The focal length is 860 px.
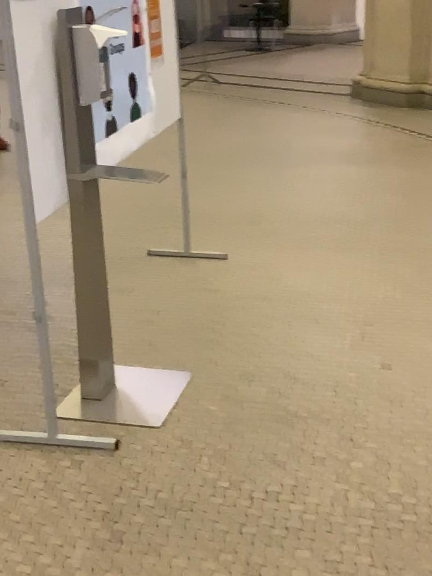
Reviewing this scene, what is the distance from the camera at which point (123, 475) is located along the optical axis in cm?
267

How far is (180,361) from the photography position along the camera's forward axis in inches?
133

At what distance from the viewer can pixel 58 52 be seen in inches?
104

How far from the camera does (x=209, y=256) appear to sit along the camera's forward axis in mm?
4434

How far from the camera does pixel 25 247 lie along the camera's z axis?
2581 millimetres

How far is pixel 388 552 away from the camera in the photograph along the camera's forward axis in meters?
2.29

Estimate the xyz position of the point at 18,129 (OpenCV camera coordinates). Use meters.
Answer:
(-0.58, -0.47, 2.55)

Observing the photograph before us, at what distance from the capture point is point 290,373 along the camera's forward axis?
10.7 feet

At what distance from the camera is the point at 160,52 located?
12.9ft

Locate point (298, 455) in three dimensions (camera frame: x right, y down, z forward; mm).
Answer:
(261, 525, 2741)

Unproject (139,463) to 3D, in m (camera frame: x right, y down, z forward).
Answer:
(-0.23, 0.54, 2.73)

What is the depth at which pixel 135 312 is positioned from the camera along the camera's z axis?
3.83 metres

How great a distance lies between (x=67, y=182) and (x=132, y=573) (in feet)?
4.01
